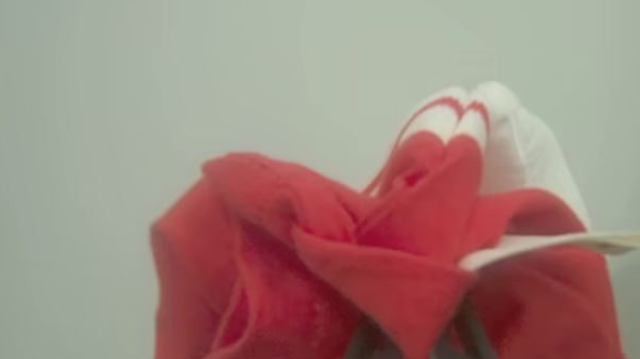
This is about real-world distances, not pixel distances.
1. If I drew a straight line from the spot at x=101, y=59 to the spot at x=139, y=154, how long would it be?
93 mm.
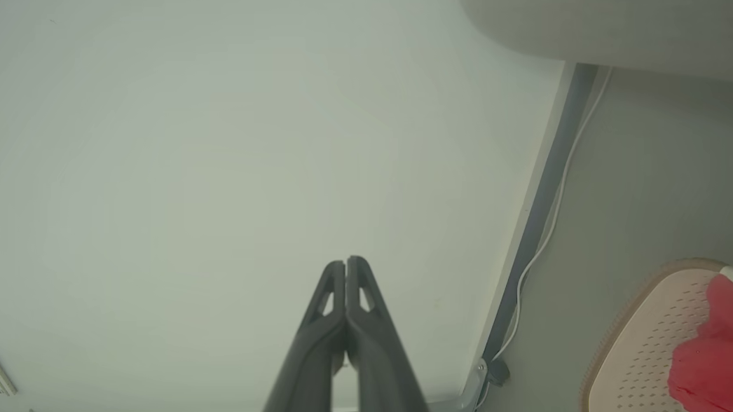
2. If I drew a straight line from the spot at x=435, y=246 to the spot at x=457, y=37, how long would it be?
412 mm.
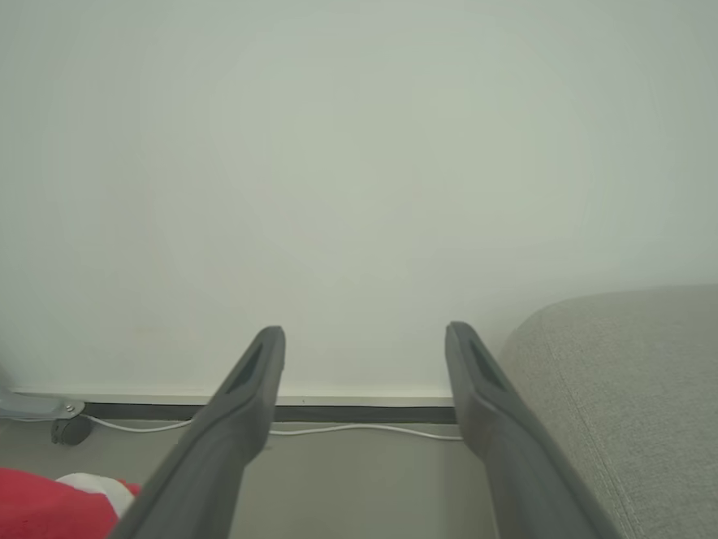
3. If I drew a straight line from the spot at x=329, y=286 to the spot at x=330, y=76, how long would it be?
284 mm.
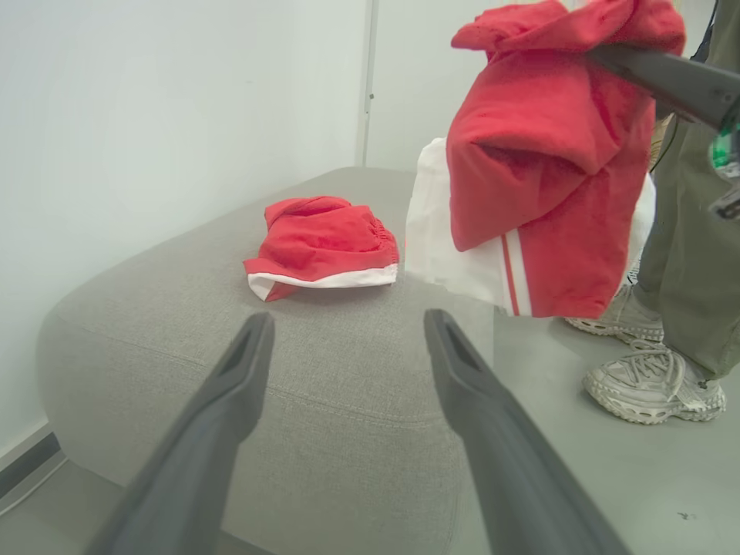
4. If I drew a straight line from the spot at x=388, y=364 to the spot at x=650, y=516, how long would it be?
576 mm.
